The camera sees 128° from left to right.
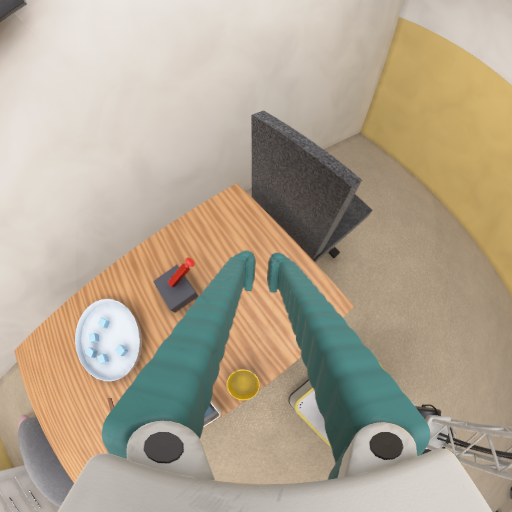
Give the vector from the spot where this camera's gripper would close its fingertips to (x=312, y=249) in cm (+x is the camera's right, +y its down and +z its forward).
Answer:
(24.0, -4.8, 68.3)

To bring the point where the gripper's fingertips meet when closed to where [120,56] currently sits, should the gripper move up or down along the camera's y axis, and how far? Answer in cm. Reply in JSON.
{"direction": "up", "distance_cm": 79.1}

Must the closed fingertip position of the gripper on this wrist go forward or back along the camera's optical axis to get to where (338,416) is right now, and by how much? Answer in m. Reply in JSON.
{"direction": "back", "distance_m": 0.237}

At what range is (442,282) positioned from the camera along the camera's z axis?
5.068 feet

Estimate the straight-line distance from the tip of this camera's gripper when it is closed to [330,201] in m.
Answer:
0.50

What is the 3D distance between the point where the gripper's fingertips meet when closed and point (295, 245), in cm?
54.1

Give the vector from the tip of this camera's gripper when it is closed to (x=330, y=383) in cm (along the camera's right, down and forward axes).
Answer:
(2.3, 3.3, -22.2)

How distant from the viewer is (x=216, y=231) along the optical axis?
0.84 metres

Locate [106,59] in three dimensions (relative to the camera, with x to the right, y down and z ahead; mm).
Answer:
(-568, -747, 507)

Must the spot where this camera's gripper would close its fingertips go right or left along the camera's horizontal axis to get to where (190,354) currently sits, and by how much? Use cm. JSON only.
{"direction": "left", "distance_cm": 3.3}

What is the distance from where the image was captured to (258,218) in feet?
2.85

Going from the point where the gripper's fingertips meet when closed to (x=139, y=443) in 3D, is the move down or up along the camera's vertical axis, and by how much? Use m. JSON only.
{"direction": "down", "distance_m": 0.023}

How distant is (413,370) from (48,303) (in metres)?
2.69

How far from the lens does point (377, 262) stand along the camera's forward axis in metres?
1.62

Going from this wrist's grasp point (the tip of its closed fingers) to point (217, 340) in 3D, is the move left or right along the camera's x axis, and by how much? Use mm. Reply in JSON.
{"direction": "left", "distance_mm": 26}

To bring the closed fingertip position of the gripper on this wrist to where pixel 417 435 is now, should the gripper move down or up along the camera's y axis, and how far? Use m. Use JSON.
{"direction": "down", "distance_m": 0.032}

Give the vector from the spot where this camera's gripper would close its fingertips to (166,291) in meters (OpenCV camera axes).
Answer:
(-0.294, 0.094, 0.389)

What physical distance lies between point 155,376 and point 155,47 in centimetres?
109.8

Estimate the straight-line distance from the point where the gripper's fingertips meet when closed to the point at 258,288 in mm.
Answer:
460

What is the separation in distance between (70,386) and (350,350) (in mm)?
991
